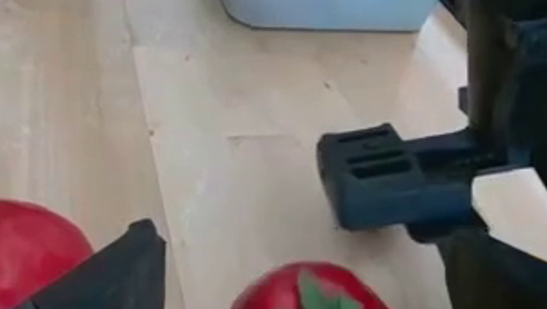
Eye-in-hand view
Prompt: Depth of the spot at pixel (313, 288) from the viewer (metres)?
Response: I'd say 0.219 m.

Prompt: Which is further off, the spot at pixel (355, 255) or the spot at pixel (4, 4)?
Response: That's the spot at pixel (4, 4).

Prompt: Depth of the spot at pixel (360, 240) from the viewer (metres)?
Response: The depth is 0.323 m.

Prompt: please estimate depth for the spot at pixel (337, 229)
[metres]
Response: Maybe 0.325 m.

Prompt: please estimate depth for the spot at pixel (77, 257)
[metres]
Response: I'd say 0.217 m.

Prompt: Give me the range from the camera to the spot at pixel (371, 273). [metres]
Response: About 0.308 m.

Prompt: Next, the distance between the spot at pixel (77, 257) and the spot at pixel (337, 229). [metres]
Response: Roughly 0.152 m in a straight line.

